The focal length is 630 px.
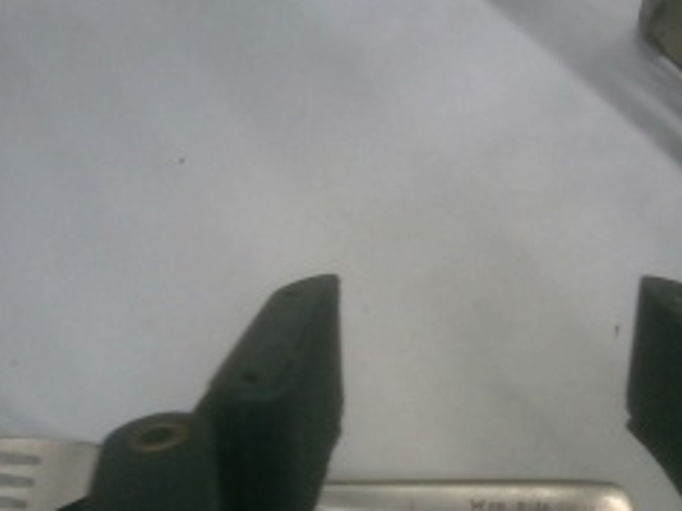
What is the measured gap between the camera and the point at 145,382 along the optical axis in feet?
0.616

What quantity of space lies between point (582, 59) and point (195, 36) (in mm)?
137

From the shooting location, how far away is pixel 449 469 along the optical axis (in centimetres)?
15.5

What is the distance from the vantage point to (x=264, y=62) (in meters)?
0.226

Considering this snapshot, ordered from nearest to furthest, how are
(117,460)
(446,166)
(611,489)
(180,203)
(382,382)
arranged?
(117,460), (611,489), (382,382), (446,166), (180,203)

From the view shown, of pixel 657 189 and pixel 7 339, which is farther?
pixel 7 339

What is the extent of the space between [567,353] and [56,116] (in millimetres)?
194

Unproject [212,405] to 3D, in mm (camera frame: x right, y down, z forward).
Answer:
(-14, 17, 73)

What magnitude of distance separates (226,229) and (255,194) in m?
0.014

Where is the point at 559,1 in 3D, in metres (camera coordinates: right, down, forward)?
(0.073, -0.085, 0.205)

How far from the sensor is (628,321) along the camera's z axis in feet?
0.514

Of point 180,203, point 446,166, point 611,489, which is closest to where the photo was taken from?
point 611,489

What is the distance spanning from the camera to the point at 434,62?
0.208 m

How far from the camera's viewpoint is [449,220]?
18.3 centimetres

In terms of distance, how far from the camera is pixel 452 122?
0.196m

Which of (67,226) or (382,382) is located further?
(67,226)

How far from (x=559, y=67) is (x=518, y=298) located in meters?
0.080

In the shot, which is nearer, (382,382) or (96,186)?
(382,382)

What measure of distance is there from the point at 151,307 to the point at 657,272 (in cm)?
14.7

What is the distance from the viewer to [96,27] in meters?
0.255

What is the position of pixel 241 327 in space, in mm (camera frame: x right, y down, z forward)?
(-28, 21, 187)

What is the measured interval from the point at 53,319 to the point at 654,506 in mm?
179

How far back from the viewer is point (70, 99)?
24.2cm
